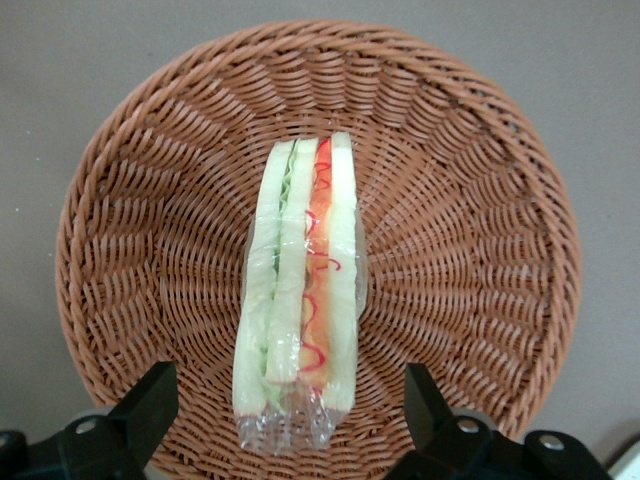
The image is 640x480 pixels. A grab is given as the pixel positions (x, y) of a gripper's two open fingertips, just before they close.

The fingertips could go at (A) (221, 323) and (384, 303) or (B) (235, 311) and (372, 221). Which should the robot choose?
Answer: A

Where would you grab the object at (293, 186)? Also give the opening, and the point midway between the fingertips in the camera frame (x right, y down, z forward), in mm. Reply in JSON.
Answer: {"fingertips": [[220, 271], [386, 262]], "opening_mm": 74, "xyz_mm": [-9, 10, 173]}

